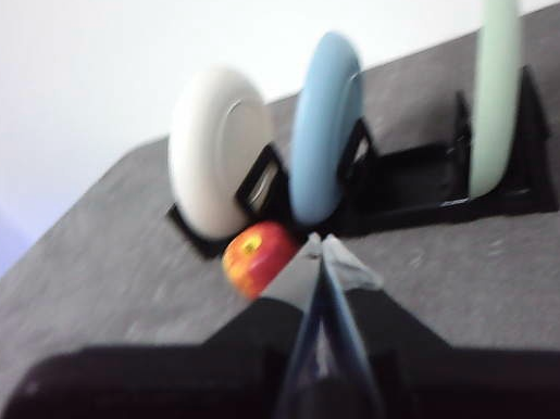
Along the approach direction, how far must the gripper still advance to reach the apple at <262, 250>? 26.6 cm
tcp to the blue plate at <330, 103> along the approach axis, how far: 28.1 cm
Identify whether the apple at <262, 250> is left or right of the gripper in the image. left
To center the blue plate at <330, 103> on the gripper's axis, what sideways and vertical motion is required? right by 0.7 cm; down by 3.4 cm
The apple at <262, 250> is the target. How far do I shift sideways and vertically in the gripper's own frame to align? left by 5.4 cm; down by 16.6 cm
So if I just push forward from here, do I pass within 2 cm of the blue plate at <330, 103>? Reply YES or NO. NO
